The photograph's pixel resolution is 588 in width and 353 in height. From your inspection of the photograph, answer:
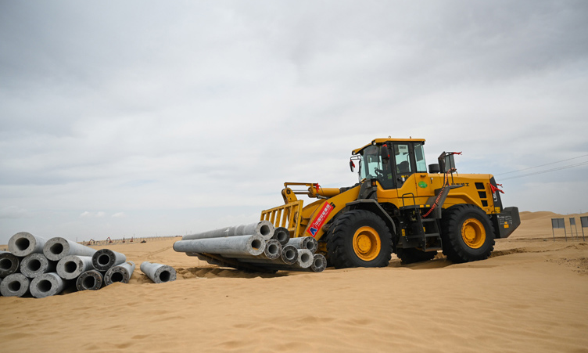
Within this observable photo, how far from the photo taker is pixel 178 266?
42.4 feet

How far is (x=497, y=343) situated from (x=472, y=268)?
17.4 feet

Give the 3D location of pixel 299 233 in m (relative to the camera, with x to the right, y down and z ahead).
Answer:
(0.14, 1.52, 9.52)

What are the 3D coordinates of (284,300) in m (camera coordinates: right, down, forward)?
(-0.14, 1.85, 5.38)

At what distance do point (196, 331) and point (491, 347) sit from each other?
2.85 meters

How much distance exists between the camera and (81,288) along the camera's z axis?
7.52 m

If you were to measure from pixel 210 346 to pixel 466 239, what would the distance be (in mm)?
9175

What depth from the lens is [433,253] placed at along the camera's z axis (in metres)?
12.4

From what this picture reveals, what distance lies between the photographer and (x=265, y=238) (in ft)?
26.0

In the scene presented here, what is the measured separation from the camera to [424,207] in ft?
33.1

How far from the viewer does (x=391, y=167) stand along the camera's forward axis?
33.9ft

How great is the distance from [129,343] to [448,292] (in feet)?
13.7

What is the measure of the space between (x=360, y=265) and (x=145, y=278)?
529 centimetres

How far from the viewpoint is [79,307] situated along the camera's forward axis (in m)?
5.99

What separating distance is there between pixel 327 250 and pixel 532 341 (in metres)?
6.20

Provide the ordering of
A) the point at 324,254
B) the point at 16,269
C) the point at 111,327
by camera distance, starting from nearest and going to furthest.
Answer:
1. the point at 111,327
2. the point at 16,269
3. the point at 324,254

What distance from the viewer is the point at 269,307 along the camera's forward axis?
4894 mm

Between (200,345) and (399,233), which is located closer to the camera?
(200,345)

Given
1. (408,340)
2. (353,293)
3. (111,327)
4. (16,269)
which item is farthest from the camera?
(16,269)

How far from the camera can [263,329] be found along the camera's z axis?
12.2 ft

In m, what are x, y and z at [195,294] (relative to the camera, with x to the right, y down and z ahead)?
(-1.70, 2.06, 6.29)

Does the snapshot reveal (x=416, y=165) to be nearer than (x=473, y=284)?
No
